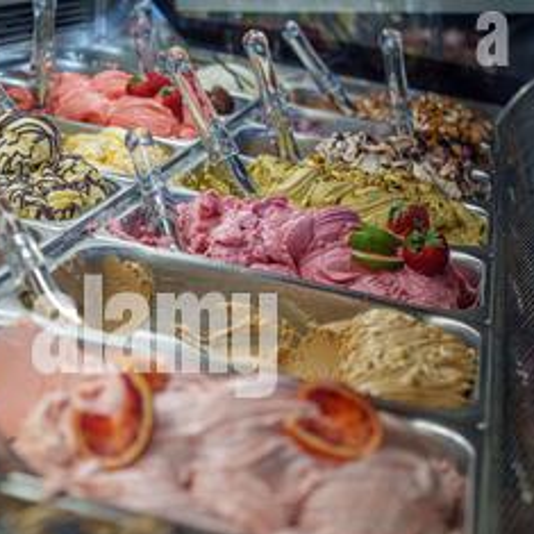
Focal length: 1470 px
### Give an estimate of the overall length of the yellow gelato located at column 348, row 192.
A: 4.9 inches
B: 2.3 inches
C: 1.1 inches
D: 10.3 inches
D

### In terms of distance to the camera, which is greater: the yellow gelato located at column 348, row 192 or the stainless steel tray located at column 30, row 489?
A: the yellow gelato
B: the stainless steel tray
A

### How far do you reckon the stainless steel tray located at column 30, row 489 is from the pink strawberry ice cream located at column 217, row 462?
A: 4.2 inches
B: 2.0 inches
A

